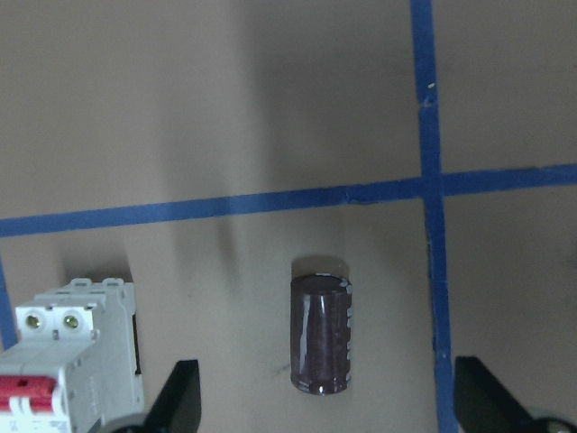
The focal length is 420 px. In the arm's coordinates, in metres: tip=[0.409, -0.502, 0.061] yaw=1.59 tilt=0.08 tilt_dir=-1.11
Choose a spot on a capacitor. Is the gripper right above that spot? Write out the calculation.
Capacitor: at (321, 297)
Going straight down, the gripper lands at: (323, 329)
Offset right in the picture ≈ -0.001 m
Offset up in the picture ≈ 0.016 m
Picture right, in the arm's axes = (cos(yaw), sin(yaw)) = (cos(1.59), sin(1.59)) = (-0.019, 1.000)
Picture up, in the arm's axes = (-sin(yaw), cos(yaw)) = (-1.000, -0.019)
Move = offset right × picture right + offset up × picture up = -0.001 × (-0.019, 1.000) + 0.016 × (-1.000, -0.019) = (-0.016, -0.001) m
Target = tip + move = (0.409, -0.502) + (-0.016, -0.001) = (0.393, -0.503) m
Distance to move = √((-0.016)² + (-0.001)²) = 0.016 m
Lined up (within 0.02 m)? 0.016 < 0.02, so yes
